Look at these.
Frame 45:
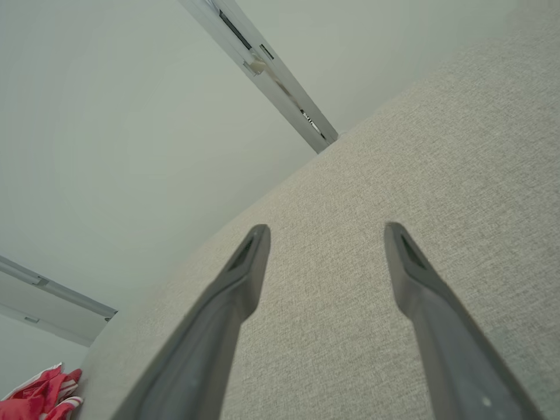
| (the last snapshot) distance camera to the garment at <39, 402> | 17.3 in |
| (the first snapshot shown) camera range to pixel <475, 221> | 6.8 in |
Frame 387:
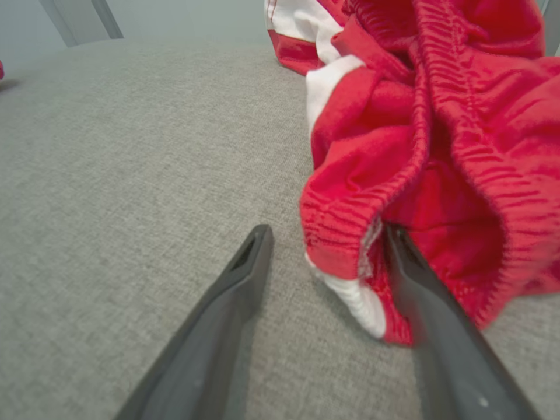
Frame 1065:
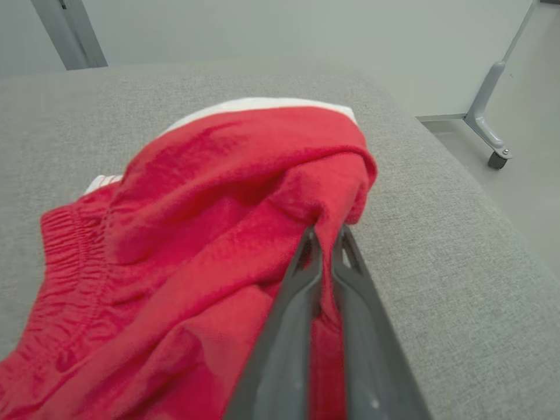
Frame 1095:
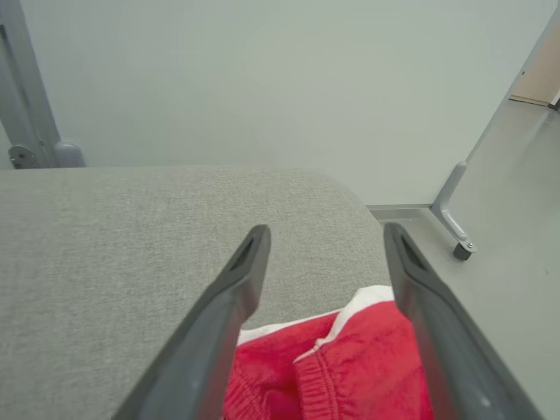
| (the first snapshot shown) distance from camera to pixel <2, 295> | 36.8 in |
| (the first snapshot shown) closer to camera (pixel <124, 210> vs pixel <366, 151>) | pixel <366, 151> |
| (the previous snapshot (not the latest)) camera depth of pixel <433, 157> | 9.6 in |
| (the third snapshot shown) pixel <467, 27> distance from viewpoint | 26.1 in |
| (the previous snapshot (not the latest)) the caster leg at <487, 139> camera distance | 34.7 in |
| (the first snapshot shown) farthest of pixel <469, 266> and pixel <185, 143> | pixel <185, 143> |
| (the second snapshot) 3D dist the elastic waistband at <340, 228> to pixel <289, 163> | 2.7 in |
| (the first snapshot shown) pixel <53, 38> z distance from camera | 23.9 in |
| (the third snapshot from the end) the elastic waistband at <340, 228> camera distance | 2.8 in |
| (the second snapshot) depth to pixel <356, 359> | 2.9 in |
